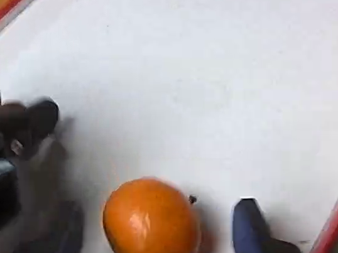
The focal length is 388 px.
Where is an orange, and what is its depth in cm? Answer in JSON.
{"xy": [152, 226], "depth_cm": 11.5}
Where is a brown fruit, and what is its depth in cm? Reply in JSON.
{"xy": [19, 118], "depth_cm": 16.3}
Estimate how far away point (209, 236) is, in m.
0.14
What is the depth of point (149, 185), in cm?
12.4
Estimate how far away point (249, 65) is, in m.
0.18
